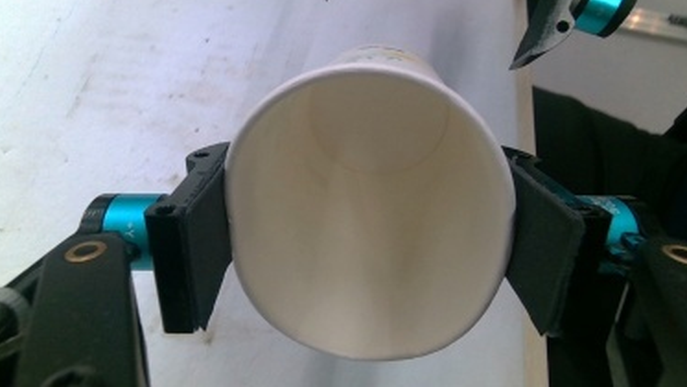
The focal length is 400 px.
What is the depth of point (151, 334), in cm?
18.2
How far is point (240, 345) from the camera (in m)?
0.181
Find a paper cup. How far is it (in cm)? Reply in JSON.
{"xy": [369, 194], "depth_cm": 15.5}
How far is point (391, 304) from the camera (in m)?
0.104
